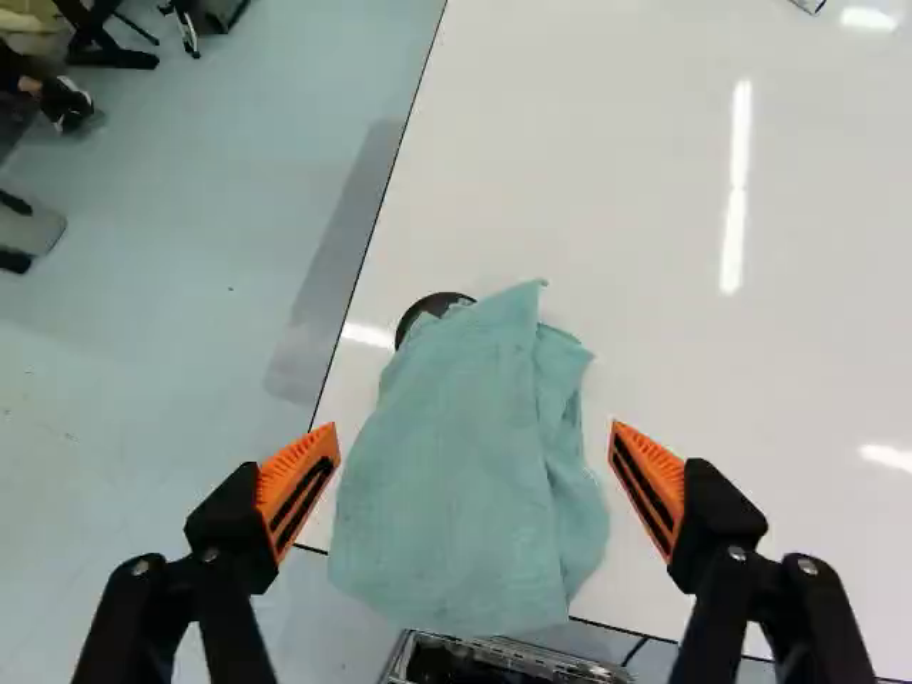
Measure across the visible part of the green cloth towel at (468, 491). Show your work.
Real size ≈ 22.1 cm
Edge pixels: (468, 307), (468, 634)
Apparent size = 634 - 307 = 327 px
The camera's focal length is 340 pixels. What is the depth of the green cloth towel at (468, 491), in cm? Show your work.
Distance = focal length * real size / apparent size = 340 * 22.1 / 327 = 23.0 cm
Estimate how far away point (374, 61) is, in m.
1.436
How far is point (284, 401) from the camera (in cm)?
108.8
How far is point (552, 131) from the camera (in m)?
0.354
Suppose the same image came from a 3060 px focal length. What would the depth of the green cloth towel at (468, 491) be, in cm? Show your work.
Distance = focal length * real size / apparent size = 3060 * 22.1 / 327 = 206.8 cm
